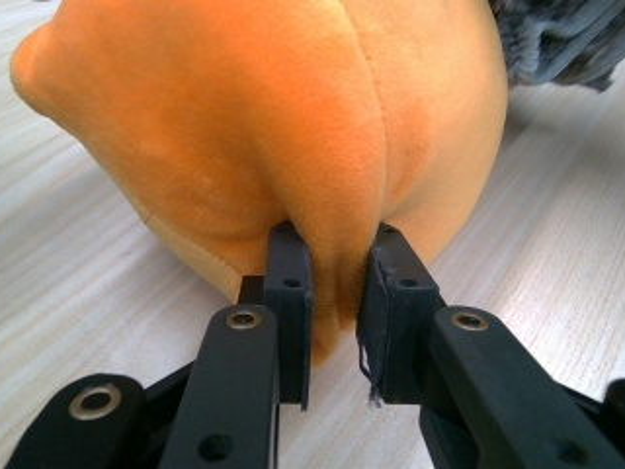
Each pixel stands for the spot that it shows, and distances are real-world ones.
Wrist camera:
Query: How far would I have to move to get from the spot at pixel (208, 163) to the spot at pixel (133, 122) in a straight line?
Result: 1.8 centimeters
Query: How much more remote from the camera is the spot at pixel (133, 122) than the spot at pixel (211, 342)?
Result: 2.7 centimeters
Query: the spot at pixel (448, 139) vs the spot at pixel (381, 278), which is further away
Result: the spot at pixel (448, 139)
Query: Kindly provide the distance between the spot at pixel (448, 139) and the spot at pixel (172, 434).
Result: 8.5 centimeters
